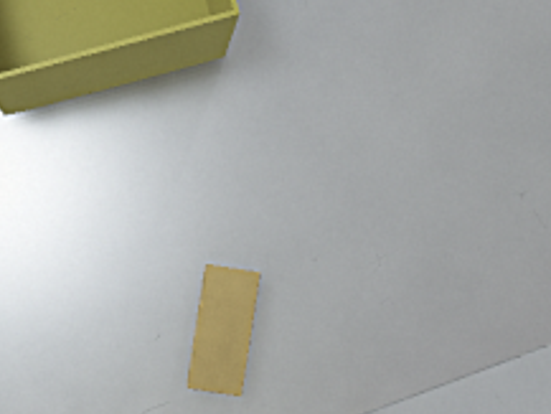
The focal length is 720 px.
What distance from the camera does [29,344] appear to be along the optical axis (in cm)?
40.8

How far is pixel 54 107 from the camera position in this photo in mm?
428

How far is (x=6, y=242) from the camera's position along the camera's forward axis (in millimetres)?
413

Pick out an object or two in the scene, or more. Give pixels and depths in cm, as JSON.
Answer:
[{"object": "block", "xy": [222, 331], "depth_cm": 41.4}]

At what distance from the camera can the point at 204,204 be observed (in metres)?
0.438

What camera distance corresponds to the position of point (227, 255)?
0.437 m

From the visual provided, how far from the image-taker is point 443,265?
460 mm

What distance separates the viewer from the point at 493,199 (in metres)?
0.470
